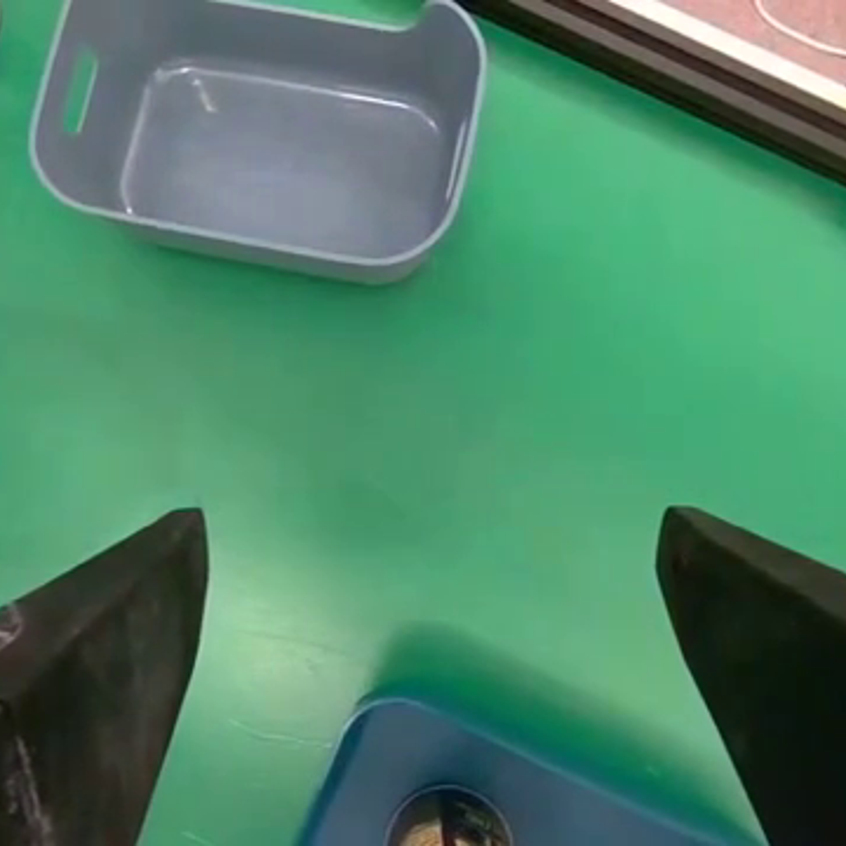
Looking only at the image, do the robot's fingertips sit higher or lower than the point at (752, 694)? Higher
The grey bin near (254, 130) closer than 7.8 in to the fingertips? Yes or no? No
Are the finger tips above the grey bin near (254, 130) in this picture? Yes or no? No
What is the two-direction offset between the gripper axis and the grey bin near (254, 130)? Left by 2.6 in and up by 2.2 in
